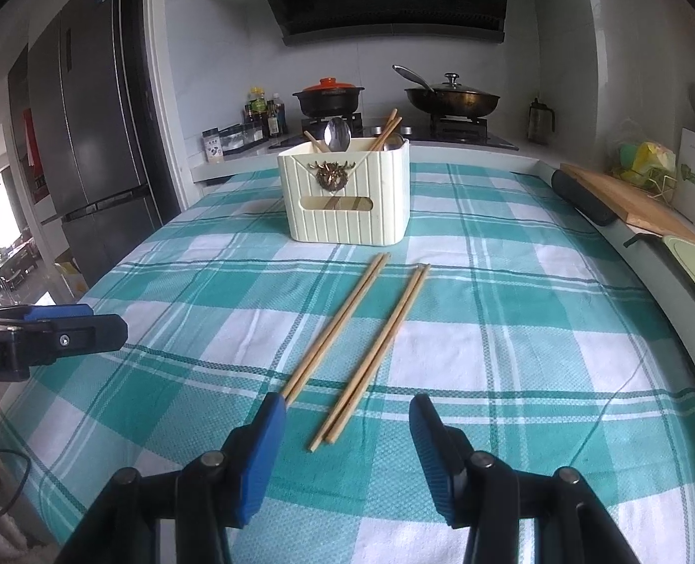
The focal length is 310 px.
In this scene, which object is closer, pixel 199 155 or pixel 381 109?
pixel 199 155

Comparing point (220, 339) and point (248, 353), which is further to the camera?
point (220, 339)

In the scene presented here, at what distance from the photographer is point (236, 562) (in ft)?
0.362

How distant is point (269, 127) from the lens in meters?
1.184

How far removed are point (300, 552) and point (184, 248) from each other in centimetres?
47.6

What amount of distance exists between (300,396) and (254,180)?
0.711m

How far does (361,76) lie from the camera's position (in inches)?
43.77

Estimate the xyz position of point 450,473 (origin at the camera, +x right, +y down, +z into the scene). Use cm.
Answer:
(2.8, 5.1, 6.8)

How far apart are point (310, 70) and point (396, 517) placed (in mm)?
1477

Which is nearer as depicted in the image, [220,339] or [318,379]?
[318,379]

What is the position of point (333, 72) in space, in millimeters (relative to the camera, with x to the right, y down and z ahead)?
(-60, -923, 1120)

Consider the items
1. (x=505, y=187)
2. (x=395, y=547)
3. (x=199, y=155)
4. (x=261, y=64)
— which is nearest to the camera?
(x=395, y=547)

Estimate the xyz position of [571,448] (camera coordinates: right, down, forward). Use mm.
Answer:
(158, 110, 147)

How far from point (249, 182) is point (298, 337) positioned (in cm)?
64.6

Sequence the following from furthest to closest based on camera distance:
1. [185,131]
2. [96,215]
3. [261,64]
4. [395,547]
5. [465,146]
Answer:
1. [261,64]
2. [96,215]
3. [185,131]
4. [465,146]
5. [395,547]

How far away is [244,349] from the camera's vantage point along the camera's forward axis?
0.260 metres

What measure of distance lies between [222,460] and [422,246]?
0.359 m

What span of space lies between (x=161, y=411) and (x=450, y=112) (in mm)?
1011

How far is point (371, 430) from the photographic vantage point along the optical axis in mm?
187

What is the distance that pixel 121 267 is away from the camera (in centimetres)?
45.5

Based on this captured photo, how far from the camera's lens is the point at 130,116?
71.5cm

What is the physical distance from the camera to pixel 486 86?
1.010m

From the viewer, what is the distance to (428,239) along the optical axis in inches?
15.93
